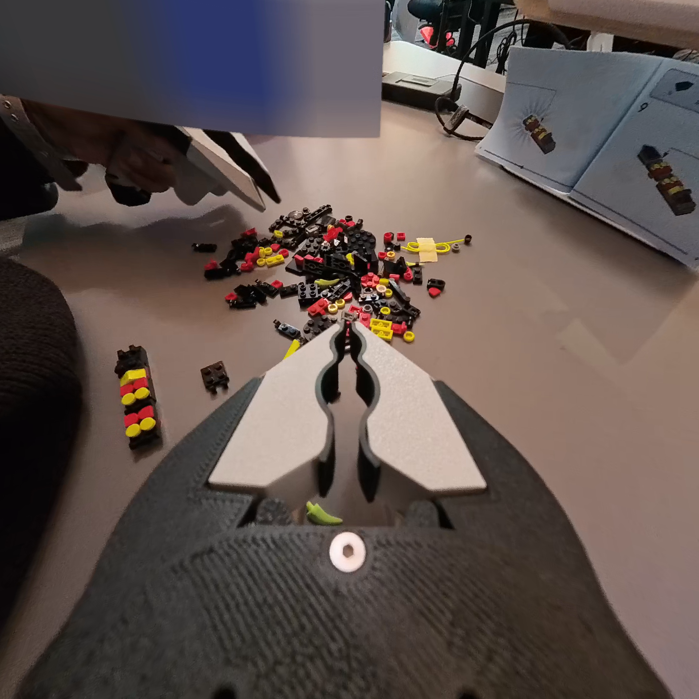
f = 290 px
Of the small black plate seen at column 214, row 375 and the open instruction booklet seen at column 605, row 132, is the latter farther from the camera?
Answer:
Yes
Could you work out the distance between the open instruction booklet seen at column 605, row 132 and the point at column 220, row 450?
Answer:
About 40.0 cm apart.
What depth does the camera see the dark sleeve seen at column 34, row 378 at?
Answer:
Depth: 16.0 cm.
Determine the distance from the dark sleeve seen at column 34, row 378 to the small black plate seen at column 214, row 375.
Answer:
I'd say 9.0 cm.
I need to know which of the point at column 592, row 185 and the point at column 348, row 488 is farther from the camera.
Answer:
It's the point at column 592, row 185.
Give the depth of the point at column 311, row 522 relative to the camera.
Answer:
Approximately 15.6 cm.
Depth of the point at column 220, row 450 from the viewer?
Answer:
Depth: 7.2 cm.
